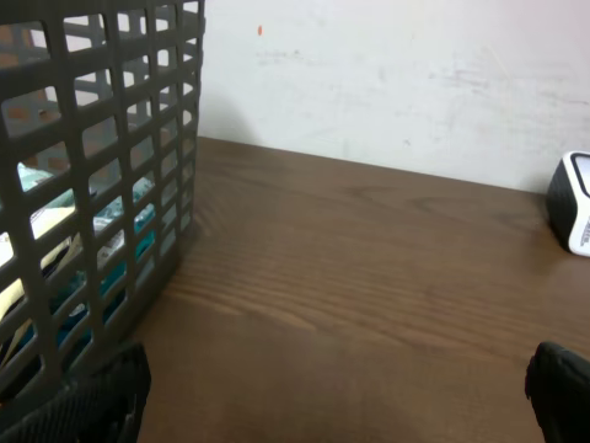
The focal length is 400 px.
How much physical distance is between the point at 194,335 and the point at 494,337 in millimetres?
241

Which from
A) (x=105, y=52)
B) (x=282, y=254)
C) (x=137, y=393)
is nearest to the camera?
(x=137, y=393)

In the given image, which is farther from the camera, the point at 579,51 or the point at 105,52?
the point at 579,51

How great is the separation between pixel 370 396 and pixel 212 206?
0.915 ft

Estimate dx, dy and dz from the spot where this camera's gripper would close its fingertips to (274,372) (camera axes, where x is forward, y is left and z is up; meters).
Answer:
(0.188, 0.023, -0.072)

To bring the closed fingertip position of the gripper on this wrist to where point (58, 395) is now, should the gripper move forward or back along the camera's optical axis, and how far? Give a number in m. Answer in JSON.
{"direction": "back", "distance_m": 0.020}

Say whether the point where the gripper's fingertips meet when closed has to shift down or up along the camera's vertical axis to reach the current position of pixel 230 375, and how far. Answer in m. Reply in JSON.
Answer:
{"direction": "down", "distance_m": 0.072}

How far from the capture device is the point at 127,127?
22.1cm

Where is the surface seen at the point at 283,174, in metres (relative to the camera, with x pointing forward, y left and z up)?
(0.547, 0.014, 0.064)

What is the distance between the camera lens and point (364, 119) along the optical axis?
561 mm

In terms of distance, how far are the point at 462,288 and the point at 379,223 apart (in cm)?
12.4

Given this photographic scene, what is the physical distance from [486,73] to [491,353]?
36.6 cm

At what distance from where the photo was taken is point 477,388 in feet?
0.904

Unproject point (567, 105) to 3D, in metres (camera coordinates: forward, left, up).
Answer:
(0.487, -0.357, 0.153)

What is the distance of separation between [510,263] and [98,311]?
38.0 cm

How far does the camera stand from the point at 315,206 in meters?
0.478

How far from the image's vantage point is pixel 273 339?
30.7cm

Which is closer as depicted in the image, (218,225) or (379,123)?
(218,225)

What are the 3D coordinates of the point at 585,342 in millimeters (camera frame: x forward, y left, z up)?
(316, -249, -104)

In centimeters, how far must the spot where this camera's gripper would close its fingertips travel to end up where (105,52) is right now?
16.7

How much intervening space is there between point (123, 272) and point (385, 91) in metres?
0.408

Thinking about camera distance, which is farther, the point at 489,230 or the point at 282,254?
the point at 489,230

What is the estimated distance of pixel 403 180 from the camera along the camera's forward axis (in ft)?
1.833

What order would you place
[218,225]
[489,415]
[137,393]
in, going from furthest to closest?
[218,225], [489,415], [137,393]

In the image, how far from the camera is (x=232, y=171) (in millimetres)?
543

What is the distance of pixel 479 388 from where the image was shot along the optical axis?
276 mm

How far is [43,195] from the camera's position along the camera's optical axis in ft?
0.547
